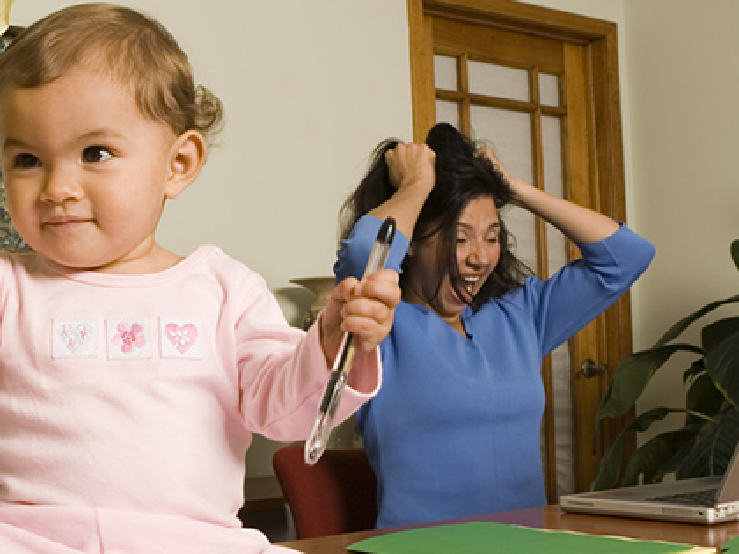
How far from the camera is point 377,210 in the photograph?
6.66 ft

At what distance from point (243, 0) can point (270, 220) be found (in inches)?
26.0

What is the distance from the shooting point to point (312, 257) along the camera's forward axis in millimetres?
3440

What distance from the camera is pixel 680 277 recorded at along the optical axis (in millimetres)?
4085

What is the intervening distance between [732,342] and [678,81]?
1.67 metres

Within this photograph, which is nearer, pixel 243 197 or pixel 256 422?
pixel 256 422

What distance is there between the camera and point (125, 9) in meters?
1.07

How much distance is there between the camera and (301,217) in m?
3.43

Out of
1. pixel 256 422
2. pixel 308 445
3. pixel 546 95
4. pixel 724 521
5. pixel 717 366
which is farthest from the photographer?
pixel 546 95

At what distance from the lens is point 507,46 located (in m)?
4.09

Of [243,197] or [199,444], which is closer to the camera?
[199,444]

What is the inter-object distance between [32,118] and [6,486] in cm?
32

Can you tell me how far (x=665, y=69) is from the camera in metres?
4.16

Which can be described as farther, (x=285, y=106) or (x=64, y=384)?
(x=285, y=106)

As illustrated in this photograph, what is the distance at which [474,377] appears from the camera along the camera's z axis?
6.50 feet

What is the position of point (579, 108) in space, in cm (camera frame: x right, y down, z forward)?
(81, -65, 431)

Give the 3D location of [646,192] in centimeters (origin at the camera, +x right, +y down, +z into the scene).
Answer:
(104, -32, 423)

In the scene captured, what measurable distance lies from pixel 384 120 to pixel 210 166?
26.5 inches

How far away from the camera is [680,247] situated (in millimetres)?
4077

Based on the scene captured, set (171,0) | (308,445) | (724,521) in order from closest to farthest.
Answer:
(308,445) → (724,521) → (171,0)

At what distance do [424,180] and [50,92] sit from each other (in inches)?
44.4

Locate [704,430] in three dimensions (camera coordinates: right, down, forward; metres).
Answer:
(0.90, 0.41, 3.02)

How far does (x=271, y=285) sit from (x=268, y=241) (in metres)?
0.13
